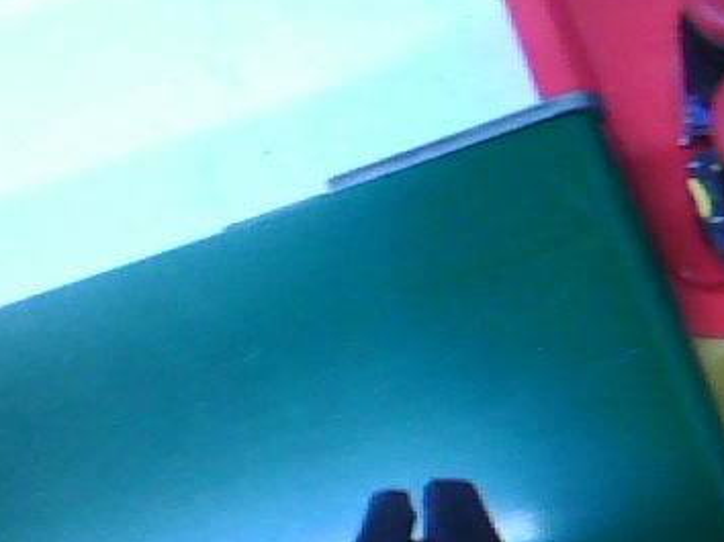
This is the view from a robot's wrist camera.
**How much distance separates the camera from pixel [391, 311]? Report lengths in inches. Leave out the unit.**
11

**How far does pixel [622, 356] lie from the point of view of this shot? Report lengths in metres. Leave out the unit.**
0.25

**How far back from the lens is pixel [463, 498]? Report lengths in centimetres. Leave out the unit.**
11

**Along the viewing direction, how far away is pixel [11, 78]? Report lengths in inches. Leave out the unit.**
16

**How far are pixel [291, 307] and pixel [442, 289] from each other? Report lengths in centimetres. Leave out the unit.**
4

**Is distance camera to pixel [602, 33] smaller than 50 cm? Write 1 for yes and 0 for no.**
1

